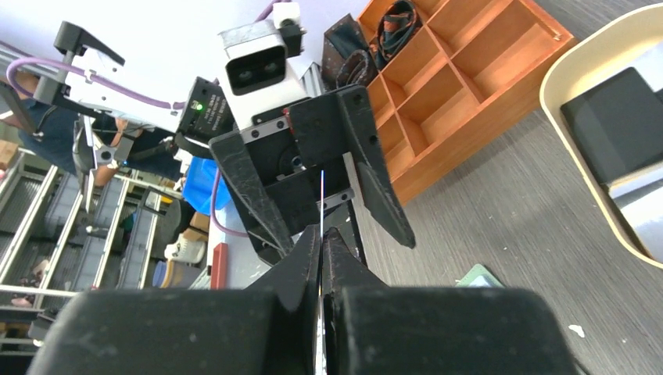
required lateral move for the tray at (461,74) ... Right.
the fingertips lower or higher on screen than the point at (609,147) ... Lower.
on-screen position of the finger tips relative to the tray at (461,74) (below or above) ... Below.
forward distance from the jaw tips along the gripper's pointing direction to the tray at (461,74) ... 0.248 m.
